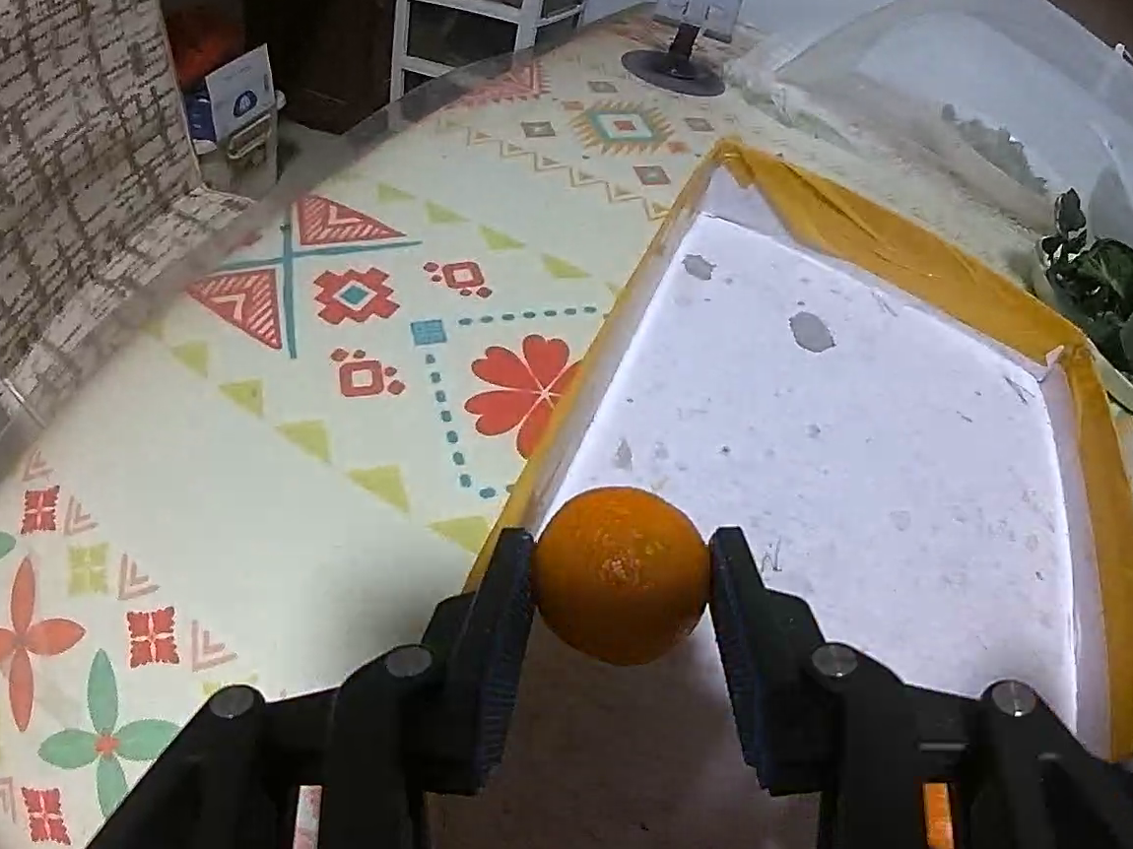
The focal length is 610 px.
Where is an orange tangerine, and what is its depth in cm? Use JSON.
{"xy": [618, 576], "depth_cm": 10.3}
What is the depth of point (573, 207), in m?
0.278
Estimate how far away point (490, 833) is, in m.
0.114
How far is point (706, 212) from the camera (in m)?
0.290
